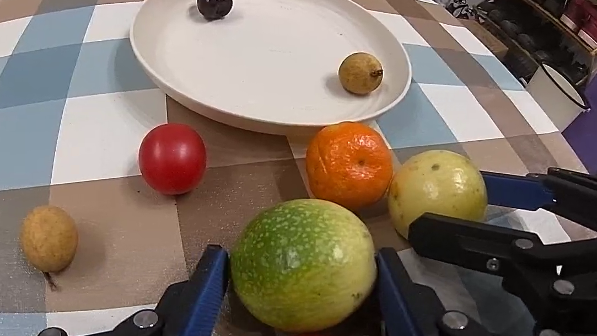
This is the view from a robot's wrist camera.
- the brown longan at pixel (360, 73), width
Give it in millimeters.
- Around 30 mm across.
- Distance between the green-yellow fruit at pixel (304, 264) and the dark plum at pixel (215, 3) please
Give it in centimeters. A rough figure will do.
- That's roughly 22 cm.
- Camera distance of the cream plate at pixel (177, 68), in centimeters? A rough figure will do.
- Looks like 20 cm.
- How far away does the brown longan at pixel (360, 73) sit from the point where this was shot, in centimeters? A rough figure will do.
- Roughly 21 cm.
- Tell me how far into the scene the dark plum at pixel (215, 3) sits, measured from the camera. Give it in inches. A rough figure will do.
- About 9 in from the camera.
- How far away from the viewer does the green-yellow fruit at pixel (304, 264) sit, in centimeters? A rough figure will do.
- 10 cm.
